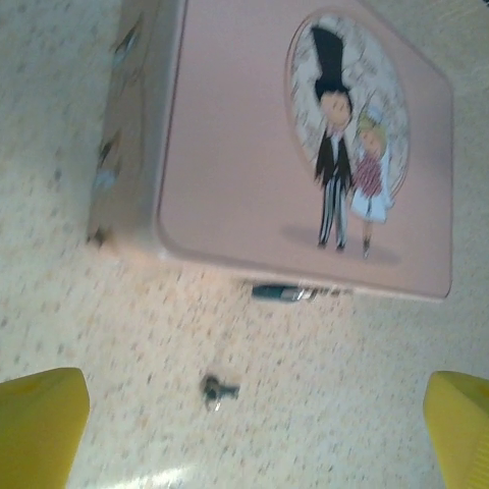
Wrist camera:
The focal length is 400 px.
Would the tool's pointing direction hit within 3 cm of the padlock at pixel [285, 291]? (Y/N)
N
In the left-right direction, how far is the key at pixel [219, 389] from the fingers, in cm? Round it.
left 2
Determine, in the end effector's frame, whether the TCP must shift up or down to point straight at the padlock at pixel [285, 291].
down
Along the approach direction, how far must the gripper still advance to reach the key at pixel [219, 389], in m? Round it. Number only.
0.12
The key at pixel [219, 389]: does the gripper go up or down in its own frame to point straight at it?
down
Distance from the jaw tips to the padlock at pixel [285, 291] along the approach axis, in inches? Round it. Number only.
5
